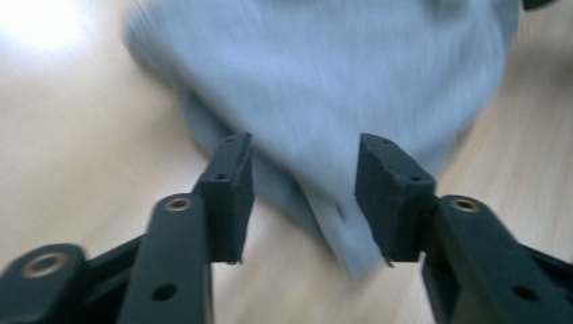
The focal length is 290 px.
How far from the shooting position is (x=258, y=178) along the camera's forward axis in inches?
6.71

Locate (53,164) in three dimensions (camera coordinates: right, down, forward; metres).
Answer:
(-0.129, 0.001, 0.161)

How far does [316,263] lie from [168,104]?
0.135 metres

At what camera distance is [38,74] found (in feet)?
0.611

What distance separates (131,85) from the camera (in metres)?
0.192

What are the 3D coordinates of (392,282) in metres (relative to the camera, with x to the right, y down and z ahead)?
(0.057, 0.065, 0.157)

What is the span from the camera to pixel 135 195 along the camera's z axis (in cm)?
15.9

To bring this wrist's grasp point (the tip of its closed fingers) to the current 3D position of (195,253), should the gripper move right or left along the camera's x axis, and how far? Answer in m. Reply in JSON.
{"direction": "left", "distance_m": 0.028}

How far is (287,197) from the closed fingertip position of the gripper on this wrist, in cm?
6.1

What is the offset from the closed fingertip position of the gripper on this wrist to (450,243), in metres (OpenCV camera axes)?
(0.027, 0.016, -0.047)

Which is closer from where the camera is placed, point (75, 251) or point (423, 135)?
point (75, 251)

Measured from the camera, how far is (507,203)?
192mm

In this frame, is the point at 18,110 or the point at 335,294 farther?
the point at 18,110

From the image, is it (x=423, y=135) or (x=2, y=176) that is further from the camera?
(x=423, y=135)

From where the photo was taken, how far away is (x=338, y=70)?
0.697ft

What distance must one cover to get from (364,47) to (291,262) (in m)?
0.168

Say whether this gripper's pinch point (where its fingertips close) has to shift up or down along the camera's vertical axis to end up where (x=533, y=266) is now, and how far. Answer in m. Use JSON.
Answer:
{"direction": "down", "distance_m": 0.018}

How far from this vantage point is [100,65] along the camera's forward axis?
0.197 meters

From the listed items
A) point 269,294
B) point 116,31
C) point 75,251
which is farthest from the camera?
point 116,31

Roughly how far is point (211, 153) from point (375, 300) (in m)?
0.121

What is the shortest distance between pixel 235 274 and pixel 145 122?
0.108 meters

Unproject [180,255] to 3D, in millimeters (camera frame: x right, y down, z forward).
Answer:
(-21, 19, 59)

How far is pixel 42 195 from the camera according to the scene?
0.152 m

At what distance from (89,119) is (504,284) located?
0.680 feet

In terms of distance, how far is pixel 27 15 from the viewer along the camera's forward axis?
20.8cm

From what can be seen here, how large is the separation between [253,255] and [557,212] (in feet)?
0.665

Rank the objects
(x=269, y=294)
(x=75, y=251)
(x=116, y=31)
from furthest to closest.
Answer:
(x=116, y=31) > (x=269, y=294) > (x=75, y=251)
